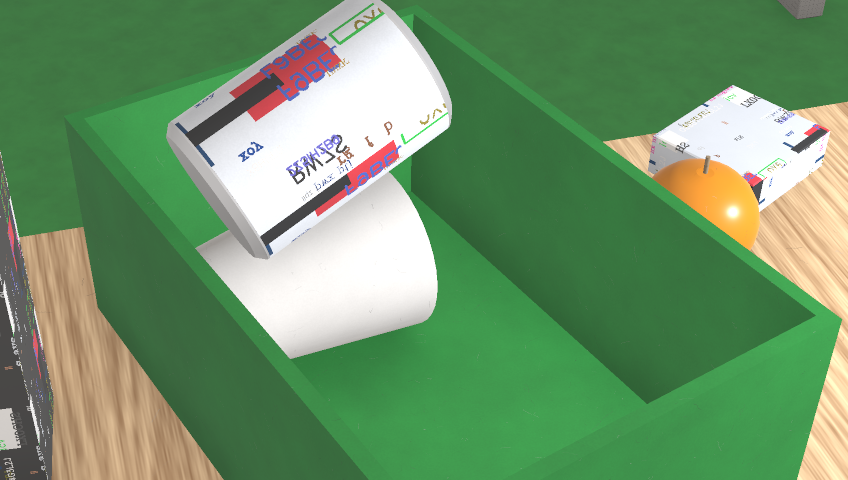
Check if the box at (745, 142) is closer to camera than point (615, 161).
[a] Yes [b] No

[b] No

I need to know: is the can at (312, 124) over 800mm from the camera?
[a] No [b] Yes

[a] No

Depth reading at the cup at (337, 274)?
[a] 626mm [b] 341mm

[a] 626mm

